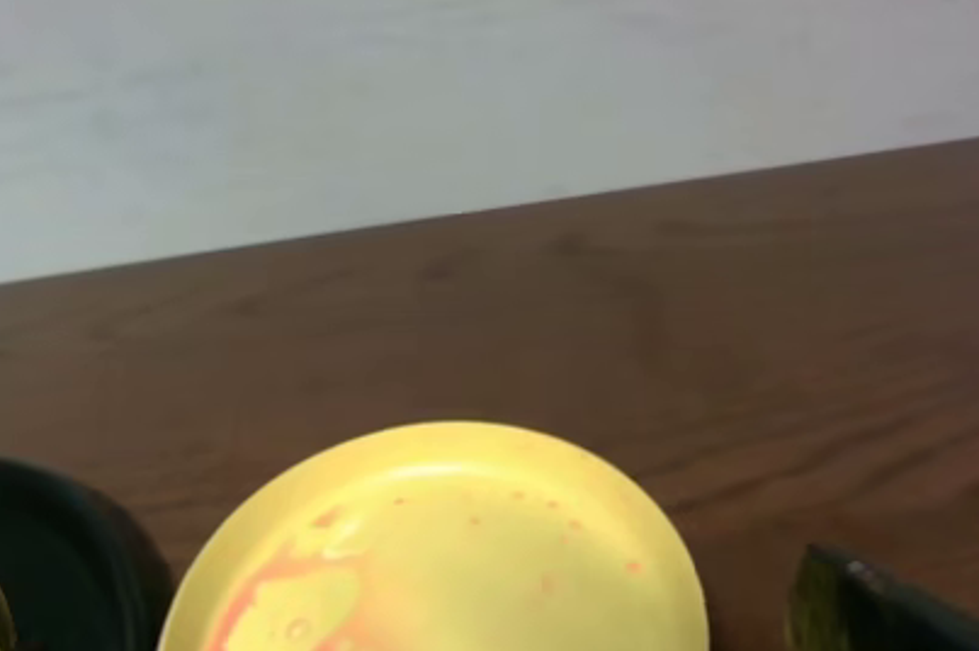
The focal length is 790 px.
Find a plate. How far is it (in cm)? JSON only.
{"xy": [440, 618], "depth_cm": 28.8}
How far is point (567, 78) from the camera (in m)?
0.560
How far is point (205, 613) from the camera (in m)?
0.301
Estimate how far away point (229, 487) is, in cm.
38.5
